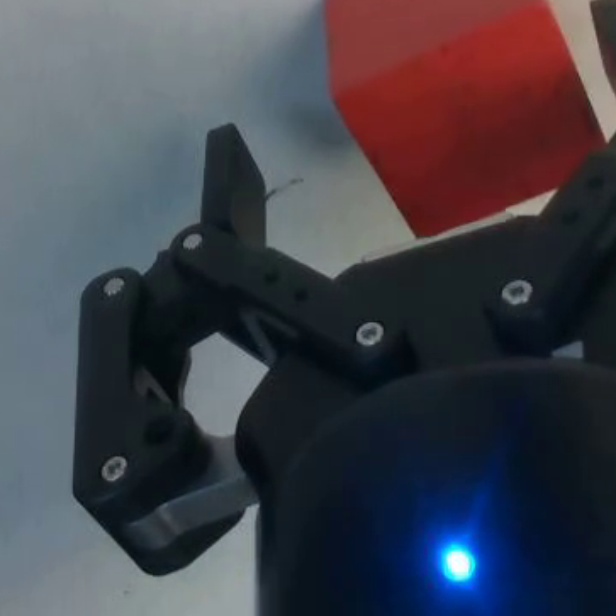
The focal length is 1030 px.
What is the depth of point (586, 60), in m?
0.278
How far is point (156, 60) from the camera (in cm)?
27.9
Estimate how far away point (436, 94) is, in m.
0.224
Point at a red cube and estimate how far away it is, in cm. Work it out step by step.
Position in the image: (455, 90)
Opposite edges: (346, 125), (562, 33)
Span in the image = sqrt((562 - 346)^2 + (125 - 33)^2) = 235 px
True span: about 5.0 cm
Distance = focal length * true span / span in the image = 1030 * 5.0 / 235 = 21.9 cm
